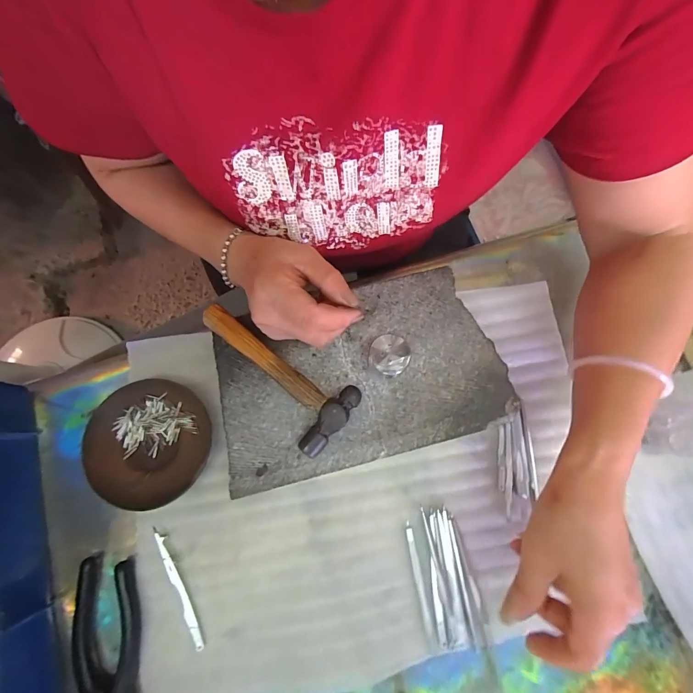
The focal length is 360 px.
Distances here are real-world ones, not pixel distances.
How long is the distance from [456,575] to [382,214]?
319mm

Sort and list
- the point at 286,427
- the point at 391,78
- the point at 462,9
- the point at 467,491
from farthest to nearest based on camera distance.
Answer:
the point at 467,491
the point at 286,427
the point at 391,78
the point at 462,9

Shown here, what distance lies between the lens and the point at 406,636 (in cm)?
30.6

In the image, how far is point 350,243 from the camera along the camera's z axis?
0.330m

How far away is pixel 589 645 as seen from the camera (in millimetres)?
219

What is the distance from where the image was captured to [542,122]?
229 mm

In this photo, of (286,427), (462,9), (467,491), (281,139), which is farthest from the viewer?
(467,491)

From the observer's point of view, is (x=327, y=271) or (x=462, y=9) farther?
(x=327, y=271)

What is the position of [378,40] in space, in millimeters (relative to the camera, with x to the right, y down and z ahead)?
(17, -165, 195)

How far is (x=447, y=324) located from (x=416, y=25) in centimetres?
20.8

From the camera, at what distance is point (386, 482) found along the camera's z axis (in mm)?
346

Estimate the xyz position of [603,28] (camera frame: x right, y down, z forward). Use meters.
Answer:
(0.129, -0.159, 0.181)

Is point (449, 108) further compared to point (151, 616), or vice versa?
point (151, 616)

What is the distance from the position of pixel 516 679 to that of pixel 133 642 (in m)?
0.326

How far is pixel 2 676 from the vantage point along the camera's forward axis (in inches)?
9.96

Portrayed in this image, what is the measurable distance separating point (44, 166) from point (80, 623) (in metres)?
1.021

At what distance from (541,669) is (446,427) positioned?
0.219 meters

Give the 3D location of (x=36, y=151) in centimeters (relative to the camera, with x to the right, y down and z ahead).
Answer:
(-73.7, -46.4, 86.1)

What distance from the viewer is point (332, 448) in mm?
298

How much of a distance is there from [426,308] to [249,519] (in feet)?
0.836

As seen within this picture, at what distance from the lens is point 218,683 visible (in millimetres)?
304

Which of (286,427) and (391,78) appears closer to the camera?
(391,78)

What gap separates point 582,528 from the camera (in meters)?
0.228
